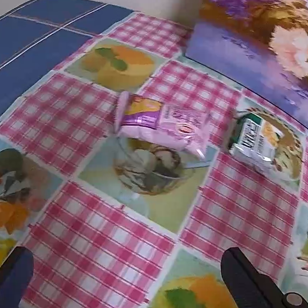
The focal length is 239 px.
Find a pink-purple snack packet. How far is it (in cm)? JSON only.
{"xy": [162, 122], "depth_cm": 23.6}
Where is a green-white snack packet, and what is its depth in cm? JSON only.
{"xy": [259, 141], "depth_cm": 24.7}
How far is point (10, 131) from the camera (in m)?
0.27
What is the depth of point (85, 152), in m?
0.26
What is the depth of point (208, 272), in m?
0.21
